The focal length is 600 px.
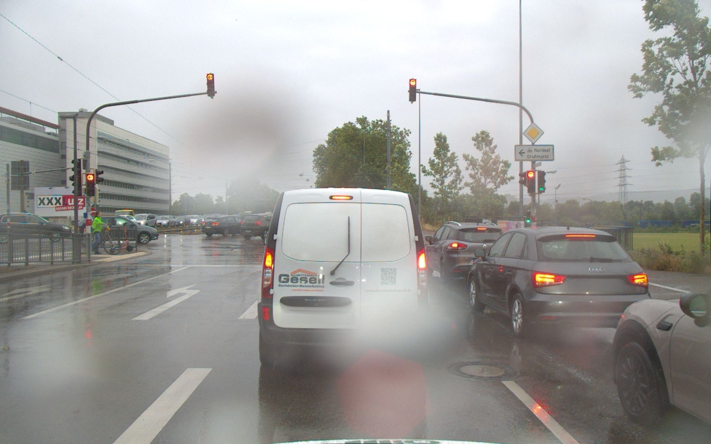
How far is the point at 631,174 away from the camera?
72.9 ft

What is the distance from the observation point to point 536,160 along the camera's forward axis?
75.9 ft

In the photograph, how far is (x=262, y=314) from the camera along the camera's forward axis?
5.67 meters

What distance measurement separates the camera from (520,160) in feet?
75.9

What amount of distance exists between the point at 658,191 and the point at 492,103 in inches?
268

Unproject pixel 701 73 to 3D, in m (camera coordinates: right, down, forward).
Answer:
(9.54, -3.88, 16.75)

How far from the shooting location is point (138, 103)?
75.0 feet

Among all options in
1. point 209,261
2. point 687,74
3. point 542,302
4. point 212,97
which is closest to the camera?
point 209,261

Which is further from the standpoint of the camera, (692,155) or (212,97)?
(212,97)

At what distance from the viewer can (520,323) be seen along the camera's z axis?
738 centimetres

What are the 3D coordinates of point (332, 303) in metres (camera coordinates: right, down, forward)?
(-0.27, 0.78, 5.73)

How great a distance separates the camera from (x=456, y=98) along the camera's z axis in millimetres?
23417

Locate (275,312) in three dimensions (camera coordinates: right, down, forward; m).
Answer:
(-0.82, 0.86, 5.73)

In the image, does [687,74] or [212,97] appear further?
[212,97]

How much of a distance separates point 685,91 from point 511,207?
754 cm

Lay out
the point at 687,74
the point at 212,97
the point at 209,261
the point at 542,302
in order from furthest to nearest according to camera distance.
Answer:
the point at 212,97 > the point at 687,74 > the point at 542,302 > the point at 209,261

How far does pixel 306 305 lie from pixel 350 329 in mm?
481

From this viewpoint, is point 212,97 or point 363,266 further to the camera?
point 212,97

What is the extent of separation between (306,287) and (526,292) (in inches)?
121

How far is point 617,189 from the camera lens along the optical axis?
2243cm

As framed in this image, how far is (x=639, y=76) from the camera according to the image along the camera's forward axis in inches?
678

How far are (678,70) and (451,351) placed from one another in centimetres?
1430

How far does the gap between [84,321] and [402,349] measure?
65.6 ft
